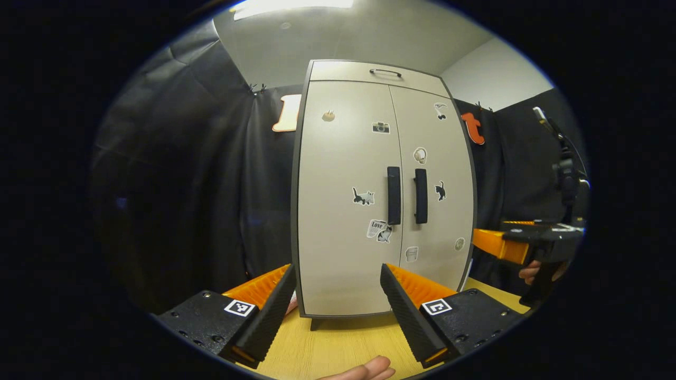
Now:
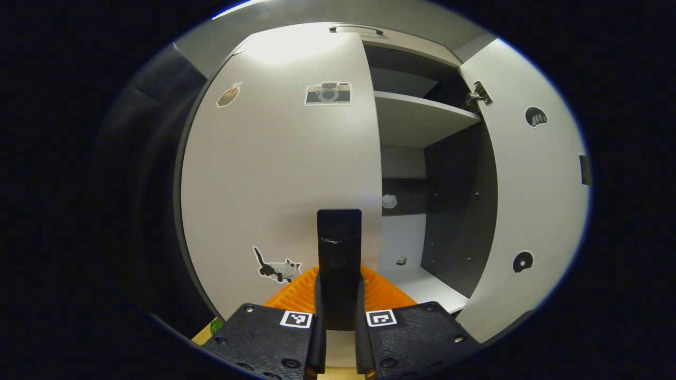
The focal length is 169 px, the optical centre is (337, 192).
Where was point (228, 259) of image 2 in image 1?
[333, 196]
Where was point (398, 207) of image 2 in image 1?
hidden
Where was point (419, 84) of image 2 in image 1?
hidden
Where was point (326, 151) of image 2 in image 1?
[382, 148]
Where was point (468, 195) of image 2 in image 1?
hidden
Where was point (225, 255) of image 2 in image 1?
[331, 194]
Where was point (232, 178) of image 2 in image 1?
[341, 156]
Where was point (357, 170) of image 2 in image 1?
[394, 156]
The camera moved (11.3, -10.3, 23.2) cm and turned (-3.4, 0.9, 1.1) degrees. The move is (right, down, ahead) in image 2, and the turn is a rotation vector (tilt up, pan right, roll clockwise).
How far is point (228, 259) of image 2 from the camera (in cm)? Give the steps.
Same point in image 1: (333, 196)
Lens distortion: too large to triangulate
Estimated depth: about 15.6 cm
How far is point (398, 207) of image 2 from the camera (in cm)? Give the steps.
Same point in image 1: hidden, so can't triangulate
Estimated depth: about 48.1 cm
